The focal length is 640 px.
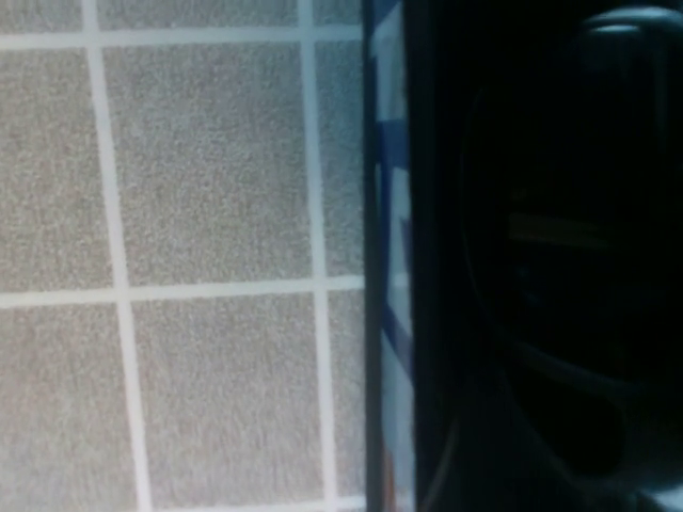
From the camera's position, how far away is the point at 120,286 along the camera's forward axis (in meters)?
0.13

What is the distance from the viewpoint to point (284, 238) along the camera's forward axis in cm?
12.9

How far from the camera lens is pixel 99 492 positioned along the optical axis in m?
0.14

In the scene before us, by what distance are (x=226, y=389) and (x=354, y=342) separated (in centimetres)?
2.9

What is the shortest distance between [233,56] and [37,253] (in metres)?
0.05

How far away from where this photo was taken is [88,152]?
12.0 centimetres

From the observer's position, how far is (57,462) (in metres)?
0.13

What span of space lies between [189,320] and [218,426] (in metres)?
0.02

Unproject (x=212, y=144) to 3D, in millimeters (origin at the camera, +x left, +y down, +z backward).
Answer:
(23, -23, -124)

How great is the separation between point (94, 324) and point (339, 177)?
5.6 centimetres

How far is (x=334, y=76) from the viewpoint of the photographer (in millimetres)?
119

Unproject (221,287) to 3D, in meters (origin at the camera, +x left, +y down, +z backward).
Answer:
(0.023, 0.005, -0.130)

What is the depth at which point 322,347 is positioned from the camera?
132mm

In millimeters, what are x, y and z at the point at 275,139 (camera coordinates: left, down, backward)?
(11, -24, -122)

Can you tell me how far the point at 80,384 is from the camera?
13.0 cm

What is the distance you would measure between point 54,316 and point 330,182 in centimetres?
6.0

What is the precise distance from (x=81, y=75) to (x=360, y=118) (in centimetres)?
5.1

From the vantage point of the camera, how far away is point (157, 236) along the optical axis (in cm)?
12.5
